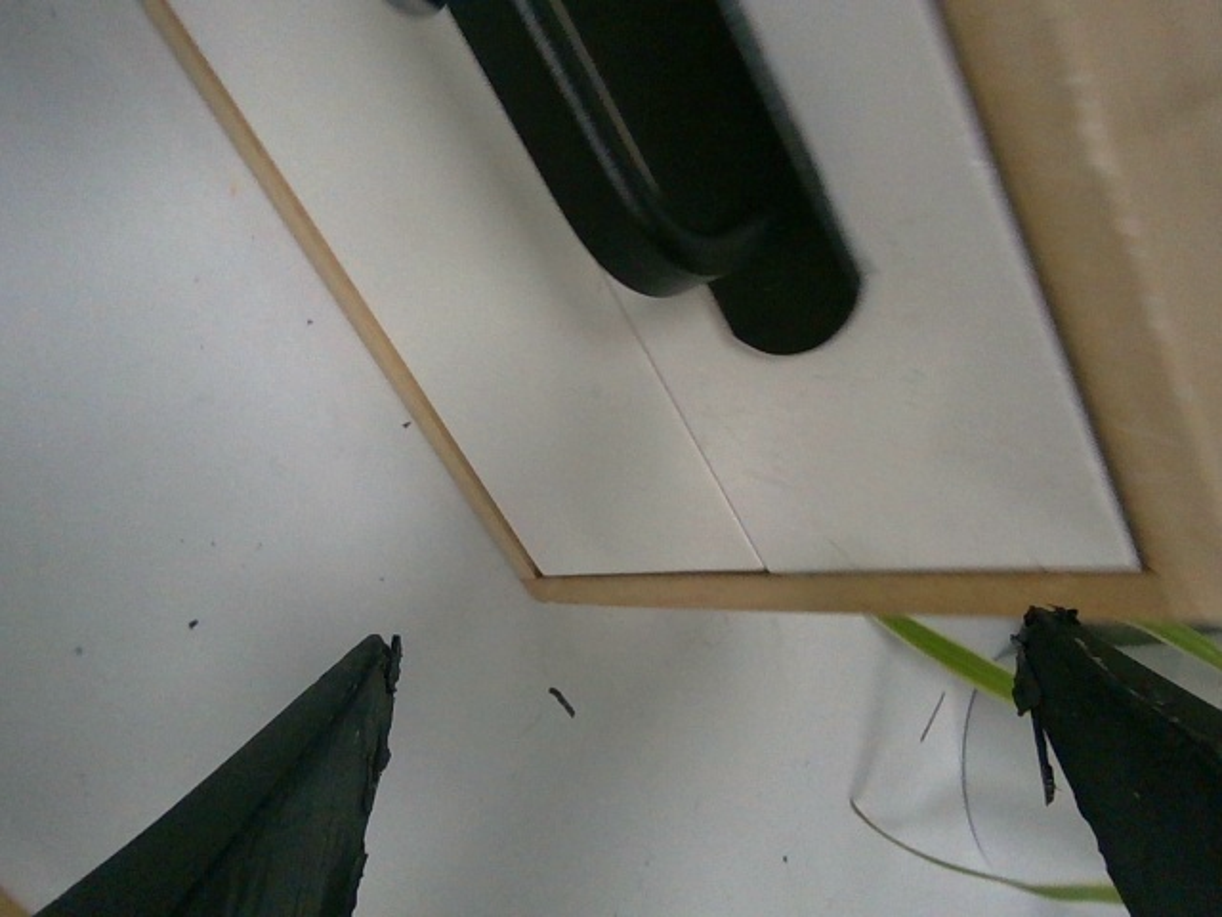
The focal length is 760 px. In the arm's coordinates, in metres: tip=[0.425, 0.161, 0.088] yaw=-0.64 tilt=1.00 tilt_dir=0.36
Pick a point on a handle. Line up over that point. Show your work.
Handle: pixel (669, 155)
Where the gripper would land: (271, 647)
Offset right in the picture ≈ -0.006 m (measured in the arm's xy plane; from this camera angle, the point appears right of the landing spot)
Offset up in the picture ≈ 0.068 m
Picture right, in the arm's axes = (cos(yaw), sin(yaw)) = (cos(-0.64), sin(-0.64)) = (0.802, -0.597)
Picture up, in the arm's axes = (-sin(yaw), cos(yaw)) = (0.597, 0.802)
Move = offset right * picture right + offset up * picture up = -0.006 * (0.802, -0.597) + 0.068 * (0.597, 0.802) = (0.036, 0.058) m
New position = tip + move = (0.425, 0.161) + (0.036, 0.058) = (0.461, 0.219) m
Length of the move = sqrt(0.036^2 + 0.058^2) = 0.068 m
Lined up to begin with (within 0.02 m)? 0.068 >= 0.02, so no
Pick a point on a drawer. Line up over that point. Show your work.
Drawer: pixel (917, 423)
Where the gripper would land: (271, 647)
Offset right in the picture ≈ 0.051 m
Offset up in the picture ≈ 0.039 m
Picture right, in the arm's axes = (cos(yaw), sin(yaw)) = (cos(-0.64), sin(-0.64)) = (0.802, -0.597)
Picture up, in the arm's axes = (-sin(yaw), cos(yaw)) = (0.597, 0.802)
Move = offset right * picture right + offset up * picture up = 0.051 * (0.802, -0.597) + 0.039 * (0.597, 0.802) = (0.064, 0.001) m
New position = tip + move = (0.425, 0.161) + (0.064, 0.001) = (0.489, 0.162) m
Length of the move = sqrt(0.064^2 + 0.001^2) = 0.064 m
Lined up to begin with (within 0.02 m)? 0.064 >= 0.02, so no
